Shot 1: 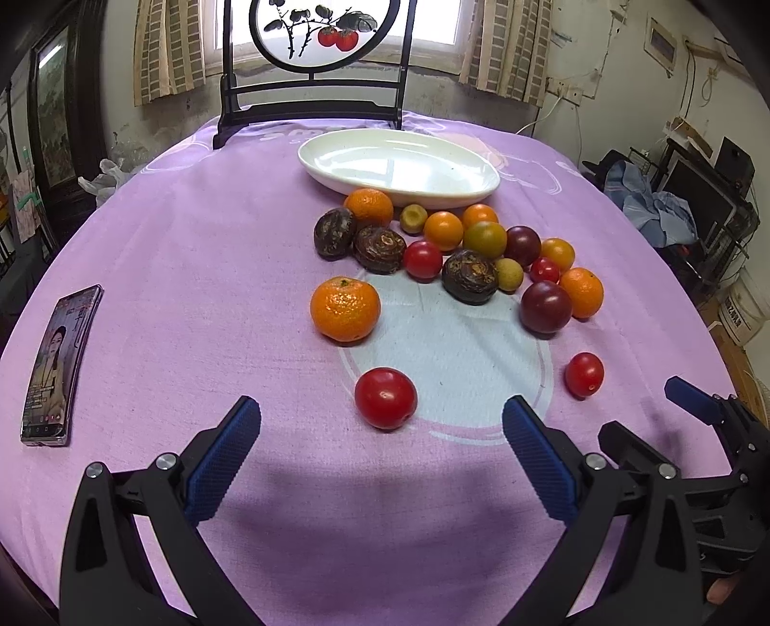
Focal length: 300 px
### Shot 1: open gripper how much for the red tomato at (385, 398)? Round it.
3 centimeters.

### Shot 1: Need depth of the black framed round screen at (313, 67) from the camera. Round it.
39 centimeters.

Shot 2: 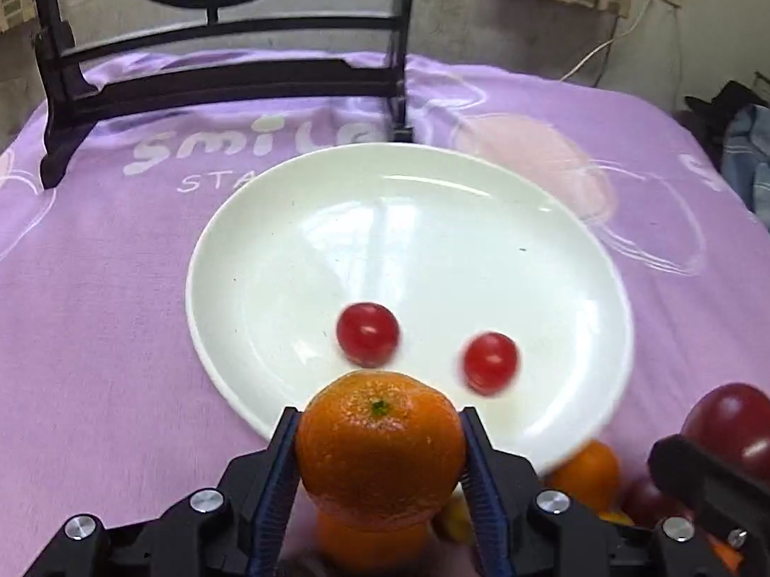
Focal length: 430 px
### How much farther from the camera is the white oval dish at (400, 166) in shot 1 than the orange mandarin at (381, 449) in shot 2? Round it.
27 centimeters.

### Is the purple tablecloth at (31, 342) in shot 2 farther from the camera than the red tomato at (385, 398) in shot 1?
Yep.

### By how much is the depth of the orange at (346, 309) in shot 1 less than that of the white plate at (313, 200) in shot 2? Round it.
12 centimeters.

